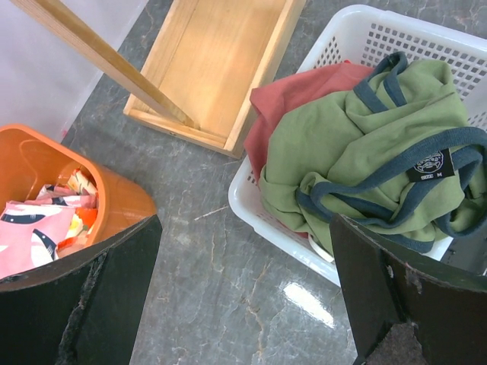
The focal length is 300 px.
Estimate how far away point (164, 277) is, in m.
0.53
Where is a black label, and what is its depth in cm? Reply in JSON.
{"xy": [435, 166], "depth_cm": 27.2}
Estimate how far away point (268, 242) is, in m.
0.49
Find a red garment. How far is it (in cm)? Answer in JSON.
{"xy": [278, 98], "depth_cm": 37.1}
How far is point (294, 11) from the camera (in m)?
0.53
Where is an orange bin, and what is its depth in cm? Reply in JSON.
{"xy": [34, 161], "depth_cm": 54.3}
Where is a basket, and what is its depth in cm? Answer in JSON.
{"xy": [362, 33], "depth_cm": 43.8}
